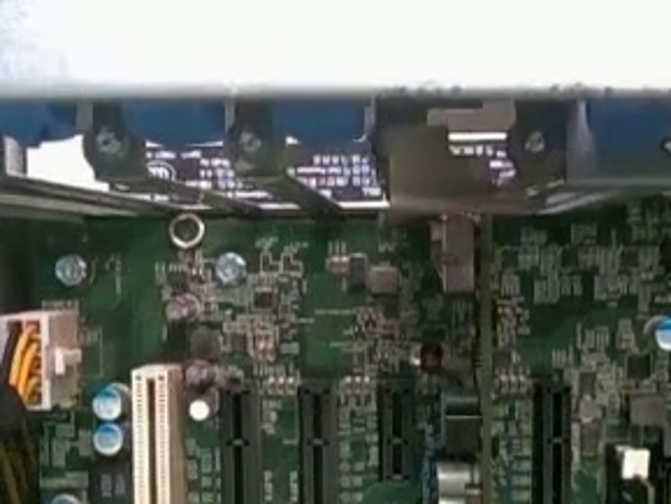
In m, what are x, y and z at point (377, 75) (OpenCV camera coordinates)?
(0.004, -0.017, 0.092)

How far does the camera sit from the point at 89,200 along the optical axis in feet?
0.62

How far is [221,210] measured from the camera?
0.24 m

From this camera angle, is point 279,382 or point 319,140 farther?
point 279,382

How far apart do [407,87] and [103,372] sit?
176 millimetres

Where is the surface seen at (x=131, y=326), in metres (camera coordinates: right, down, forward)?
(-0.053, 0.020, 0.247)

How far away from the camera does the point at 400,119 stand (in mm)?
132

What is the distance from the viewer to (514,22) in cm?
9.0

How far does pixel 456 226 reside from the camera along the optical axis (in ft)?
0.78

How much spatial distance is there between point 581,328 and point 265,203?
3.53 inches

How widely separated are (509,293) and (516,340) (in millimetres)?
12

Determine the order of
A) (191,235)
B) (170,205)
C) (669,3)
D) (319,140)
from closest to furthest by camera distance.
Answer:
(669,3) < (319,140) < (170,205) < (191,235)

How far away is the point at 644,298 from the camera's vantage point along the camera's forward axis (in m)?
0.23

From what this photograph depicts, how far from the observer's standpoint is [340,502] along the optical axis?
0.792 ft

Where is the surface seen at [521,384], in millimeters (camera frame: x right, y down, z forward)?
(49, 35, 237)

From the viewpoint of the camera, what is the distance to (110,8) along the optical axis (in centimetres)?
9.3

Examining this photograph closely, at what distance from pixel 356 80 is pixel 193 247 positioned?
0.16 metres

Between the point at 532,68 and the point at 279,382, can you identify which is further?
the point at 279,382

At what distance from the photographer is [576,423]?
236mm

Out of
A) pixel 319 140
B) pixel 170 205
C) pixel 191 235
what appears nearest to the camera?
pixel 319 140

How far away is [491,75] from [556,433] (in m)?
0.16

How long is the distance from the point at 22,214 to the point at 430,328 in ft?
0.34

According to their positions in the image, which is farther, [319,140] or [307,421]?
[307,421]
